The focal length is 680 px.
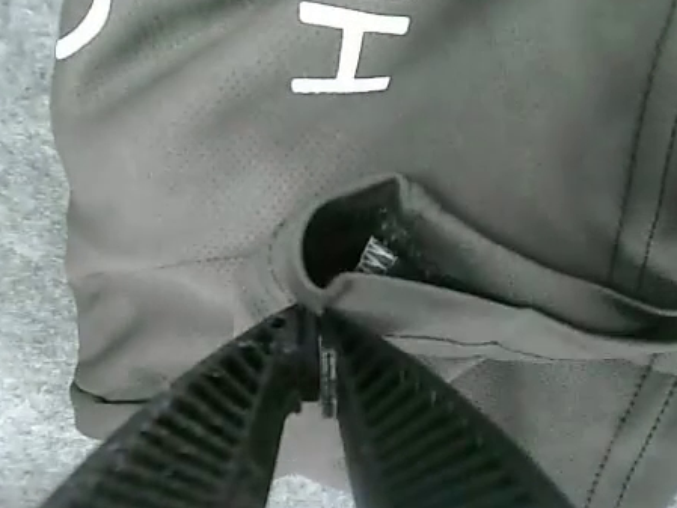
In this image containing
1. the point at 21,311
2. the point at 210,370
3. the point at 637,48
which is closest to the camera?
the point at 210,370

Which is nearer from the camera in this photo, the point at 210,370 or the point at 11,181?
the point at 210,370

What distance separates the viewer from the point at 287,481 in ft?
0.745

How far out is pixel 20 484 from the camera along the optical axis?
0.231m

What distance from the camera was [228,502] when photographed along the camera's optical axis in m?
0.089

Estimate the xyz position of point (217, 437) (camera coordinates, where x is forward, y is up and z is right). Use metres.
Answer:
(0.098, -0.026, -0.017)

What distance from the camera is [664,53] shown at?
0.147m

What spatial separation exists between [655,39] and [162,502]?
0.133 metres

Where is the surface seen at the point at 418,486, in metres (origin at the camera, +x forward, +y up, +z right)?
(0.090, -0.030, 0.010)

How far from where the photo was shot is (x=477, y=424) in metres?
0.101

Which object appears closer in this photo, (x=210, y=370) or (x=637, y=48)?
(x=210, y=370)

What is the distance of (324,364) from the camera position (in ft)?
0.411

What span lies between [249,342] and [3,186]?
0.091 metres

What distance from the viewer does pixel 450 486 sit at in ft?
0.294

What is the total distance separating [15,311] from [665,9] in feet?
0.588

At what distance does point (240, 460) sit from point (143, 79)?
0.085m

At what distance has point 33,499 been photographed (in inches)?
9.28

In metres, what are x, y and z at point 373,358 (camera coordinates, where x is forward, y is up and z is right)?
(0.117, -0.018, 0.006)

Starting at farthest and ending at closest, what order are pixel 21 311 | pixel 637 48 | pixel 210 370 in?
pixel 21 311, pixel 637 48, pixel 210 370

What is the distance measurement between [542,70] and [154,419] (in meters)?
0.106

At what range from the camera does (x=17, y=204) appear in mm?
175

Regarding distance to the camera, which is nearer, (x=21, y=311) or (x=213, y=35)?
(x=213, y=35)

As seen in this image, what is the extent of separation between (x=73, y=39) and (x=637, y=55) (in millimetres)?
121
